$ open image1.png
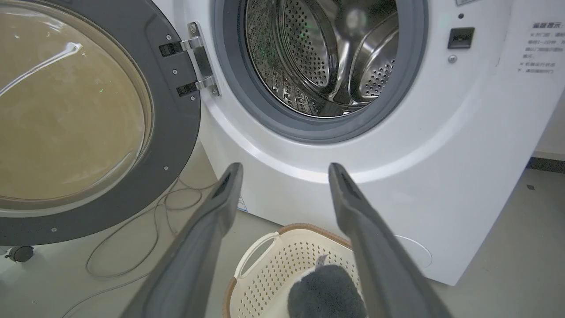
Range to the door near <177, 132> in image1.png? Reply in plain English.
Roughly 436mm.
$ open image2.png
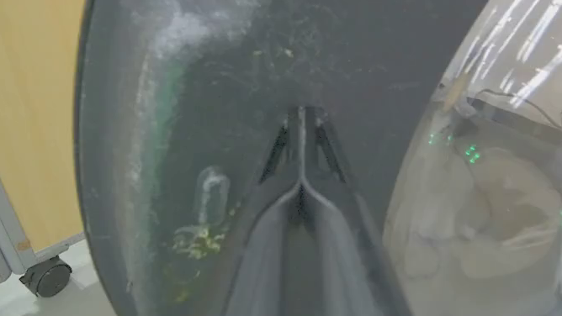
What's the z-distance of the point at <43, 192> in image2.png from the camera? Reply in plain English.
Somewhere near 701mm.
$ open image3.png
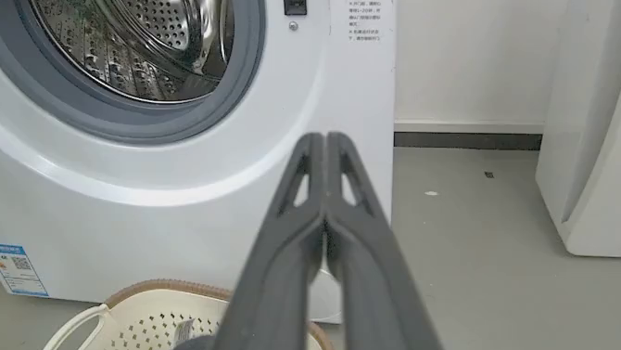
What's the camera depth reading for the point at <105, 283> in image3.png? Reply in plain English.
701mm, roughly.
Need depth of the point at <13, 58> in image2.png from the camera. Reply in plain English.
The point at <13, 58> in image2.png sits about 583mm away.
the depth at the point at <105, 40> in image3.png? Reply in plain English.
That's 822mm.
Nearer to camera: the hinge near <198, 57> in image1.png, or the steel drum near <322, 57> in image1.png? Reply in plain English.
Going with the hinge.
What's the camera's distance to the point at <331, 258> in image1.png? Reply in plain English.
449mm, roughly.
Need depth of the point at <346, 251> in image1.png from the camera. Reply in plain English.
Roughly 415mm.
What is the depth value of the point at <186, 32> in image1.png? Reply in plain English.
The camera is 412mm from the point at <186, 32> in image1.png.
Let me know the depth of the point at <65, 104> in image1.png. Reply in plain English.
317mm, roughly.
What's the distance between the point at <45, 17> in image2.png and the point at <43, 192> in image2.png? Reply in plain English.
Looks like 287mm.
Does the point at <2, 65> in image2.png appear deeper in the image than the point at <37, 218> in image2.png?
nope
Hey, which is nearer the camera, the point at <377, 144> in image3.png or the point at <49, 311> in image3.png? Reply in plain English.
Pretty sure it's the point at <377, 144> in image3.png.
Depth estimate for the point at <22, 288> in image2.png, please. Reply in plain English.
Around 782mm.
